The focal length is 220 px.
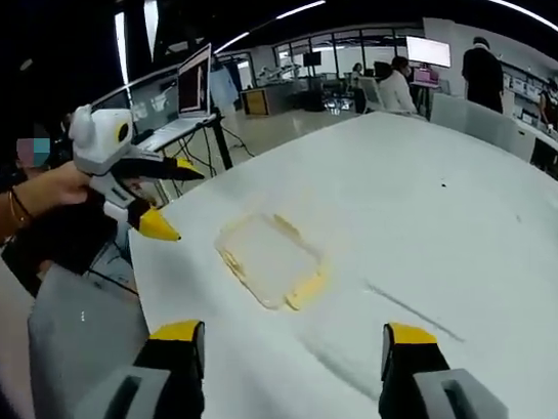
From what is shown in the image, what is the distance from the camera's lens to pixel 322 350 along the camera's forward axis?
0.618 feet

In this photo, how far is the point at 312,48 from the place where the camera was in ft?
14.269

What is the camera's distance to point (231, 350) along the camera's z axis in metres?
0.204

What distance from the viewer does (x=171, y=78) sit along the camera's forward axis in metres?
4.166

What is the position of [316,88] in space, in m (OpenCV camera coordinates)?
(0.822, -2.771, 4.327)

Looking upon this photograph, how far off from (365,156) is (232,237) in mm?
404

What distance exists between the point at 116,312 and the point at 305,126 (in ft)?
11.632

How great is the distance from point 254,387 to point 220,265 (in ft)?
0.620

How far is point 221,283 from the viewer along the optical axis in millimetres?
288

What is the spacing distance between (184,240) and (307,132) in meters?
2.995

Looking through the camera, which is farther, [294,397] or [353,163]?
[353,163]

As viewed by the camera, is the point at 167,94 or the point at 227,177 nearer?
the point at 227,177

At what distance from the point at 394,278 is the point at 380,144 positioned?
1.591 ft

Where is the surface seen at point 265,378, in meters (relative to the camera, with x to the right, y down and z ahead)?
(-0.017, 0.173, 0.173)

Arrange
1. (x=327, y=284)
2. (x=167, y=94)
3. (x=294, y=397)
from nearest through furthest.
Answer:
1. (x=294, y=397)
2. (x=327, y=284)
3. (x=167, y=94)

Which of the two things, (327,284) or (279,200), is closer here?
(327,284)

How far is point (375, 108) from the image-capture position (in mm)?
1902

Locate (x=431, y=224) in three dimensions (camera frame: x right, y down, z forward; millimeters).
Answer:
(254, 23, 296)

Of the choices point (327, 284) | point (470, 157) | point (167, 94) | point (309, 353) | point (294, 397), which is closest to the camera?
point (294, 397)

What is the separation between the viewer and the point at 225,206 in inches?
17.71

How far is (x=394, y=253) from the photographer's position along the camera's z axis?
0.270m

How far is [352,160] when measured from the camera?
527 millimetres

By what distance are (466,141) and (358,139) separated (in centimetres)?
47.7
